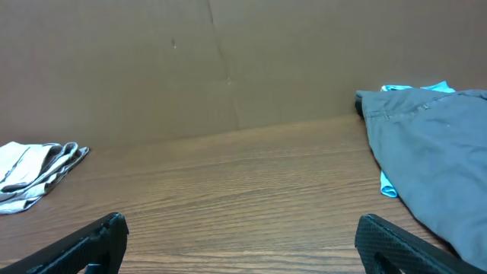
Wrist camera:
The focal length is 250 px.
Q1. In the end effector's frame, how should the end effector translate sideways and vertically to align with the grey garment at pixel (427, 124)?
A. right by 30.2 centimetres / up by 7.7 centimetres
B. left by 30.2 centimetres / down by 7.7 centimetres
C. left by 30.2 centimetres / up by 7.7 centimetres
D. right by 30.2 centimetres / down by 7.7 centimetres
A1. D

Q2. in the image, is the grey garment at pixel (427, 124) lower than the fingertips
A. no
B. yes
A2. A

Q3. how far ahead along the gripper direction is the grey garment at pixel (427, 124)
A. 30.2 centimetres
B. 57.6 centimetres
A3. A

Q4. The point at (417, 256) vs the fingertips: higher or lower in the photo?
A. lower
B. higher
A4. A

